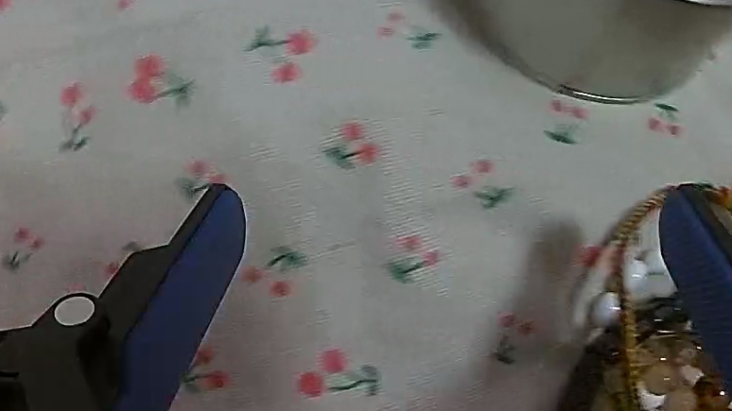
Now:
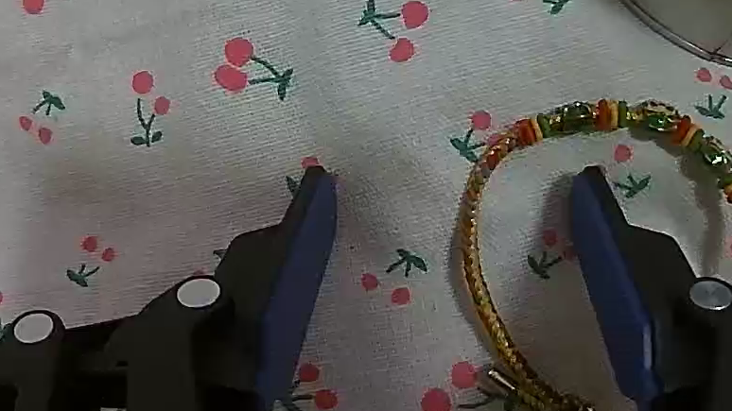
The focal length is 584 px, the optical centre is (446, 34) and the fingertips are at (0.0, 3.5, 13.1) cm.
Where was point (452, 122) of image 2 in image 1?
[328, 135]
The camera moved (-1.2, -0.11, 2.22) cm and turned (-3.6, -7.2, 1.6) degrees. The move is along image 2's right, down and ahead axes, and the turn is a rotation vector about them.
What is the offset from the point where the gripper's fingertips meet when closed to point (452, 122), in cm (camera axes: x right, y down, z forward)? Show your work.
Match in image 1: (328, 135)
Lens distortion: too large to triangulate
Depth ≈ 12.2 cm
Right of the camera = (x - centre x) × depth / focal length = (452 - 446) × 12.2 / 584 = 0.1 cm
Down from the camera = (y - centre y) × depth / focal length = (122 - 34) × 12.2 / 584 = 1.8 cm
Offset = (right, down, depth) - fingertips = (0.1, 1.8, 12.2) - (0.0, 3.5, 13.1) = (0.1, -1.7, -0.9) cm
Would the fingertips close on that exact spot? maybe
